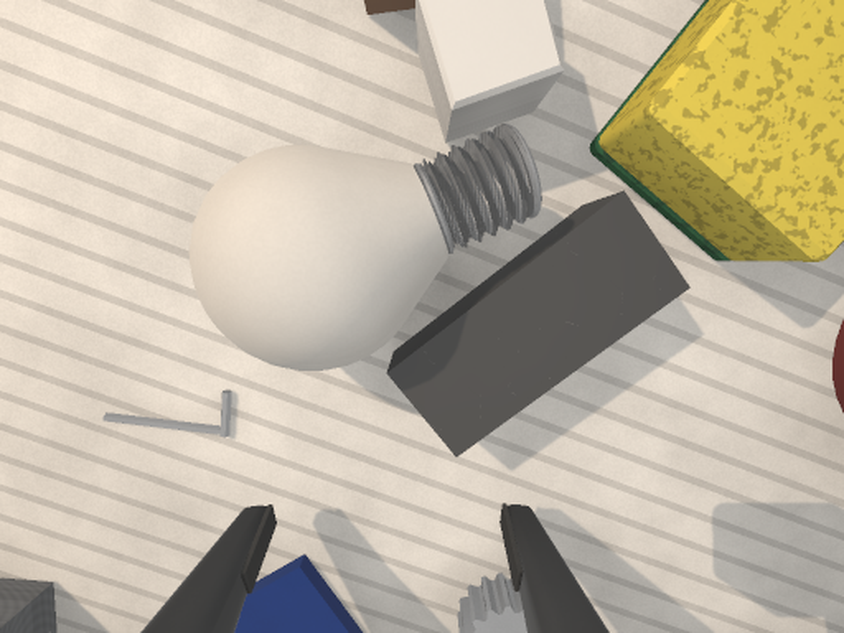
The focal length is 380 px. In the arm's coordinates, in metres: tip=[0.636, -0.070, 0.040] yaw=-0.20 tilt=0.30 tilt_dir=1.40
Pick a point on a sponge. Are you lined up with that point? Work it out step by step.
Sponge: pixel (742, 131)
Spot straight below the gripper: (392, 479)
Gap right in the image ≈ 0.089 m
Gap up in the image ≈ 0.114 m
Image right, in the arm's axes = (cos(yaw), sin(yaw)) = (cos(-0.20), sin(-0.20)) = (0.980, -0.199)
Image up, in the arm's axes = (-sin(yaw), cos(yaw)) = (0.199, 0.980)
Move = gap right × image right + gap up × image up = 0.089 × (0.980, -0.199) + 0.114 × (0.199, 0.980) = (0.110, 0.094) m
Target = tip + move = (0.636, -0.070) + (0.110, 0.094) = (0.746, 0.024) m
Distance to move = √(0.110² + 0.094²) = 0.145 m
Lined up (within 0.02 m)? 0.145 ≥ 0.02, so no
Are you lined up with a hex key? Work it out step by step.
Hex key: pixel (180, 424)
Spot straight below the gripper: (392, 479)
Gap right in the image ≈ -0.077 m
Gap up in the image ≈ 0.024 m
Image right, in the arm's axes = (cos(yaw), sin(yaw)) = (cos(-0.20), sin(-0.20)) = (0.980, -0.199)
Image up, in the arm's axes = (-sin(yaw), cos(yaw)) = (0.199, 0.980)
Move = gap right × image right + gap up × image up = -0.077 × (0.980, -0.199) + 0.024 × (0.199, 0.980) = (-0.071, 0.039) m
Target = tip + move = (0.636, -0.070) + (-0.071, 0.039) = (0.565, -0.031) m
Distance to move = √((-0.071)² + 0.039²) = 0.081 m
Lined up (within 0.02 m)? 0.081 ≥ 0.02, so no
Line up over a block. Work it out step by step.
Block: pixel (536, 320)
Spot straight below the gripper: (392, 479)
Gap right in the image ≈ 0.044 m
Gap up in the image ≈ 0.066 m
Image right, in the arm's axes = (cos(yaw), sin(yaw)) = (cos(-0.20), sin(-0.20)) = (0.980, -0.199)
Image up, in the arm's axes = (-sin(yaw), cos(yaw)) = (0.199, 0.980)
Move = gap right × image right + gap up × image up = 0.044 × (0.980, -0.199) + 0.066 × (0.199, 0.980) = (0.056, 0.056) m
Target = tip + move = (0.636, -0.070) + (0.056, 0.056) = (0.692, -0.014) m
Distance to move = √(0.056² + 0.056²) = 0.079 m
Lined up already (within 0.02 m)? 0.079 ≥ 0.02, so no
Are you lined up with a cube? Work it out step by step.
Cube: pixel (485, 60)
Spot straight below the gripper: (392, 479)
Gap right in the image ≈ 0.027 m
Gap up in the image ≈ 0.133 m
Image right, in the arm's axes = (cos(yaw), sin(yaw)) = (cos(-0.20), sin(-0.20)) = (0.980, -0.199)
Image up, in the arm's axes = (-sin(yaw), cos(yaw)) = (0.199, 0.980)
Move = gap right × image right + gap up × image up = 0.027 × (0.980, -0.199) + 0.133 × (0.199, 0.980) = (0.053, 0.125) m
Target = tip + move = (0.636, -0.070) + (0.053, 0.125) = (0.689, 0.055) m
Distance to move = √(0.053² + 0.125²) = 0.136 m
Lined up (within 0.02 m)? 0.136 ≥ 0.02, so no
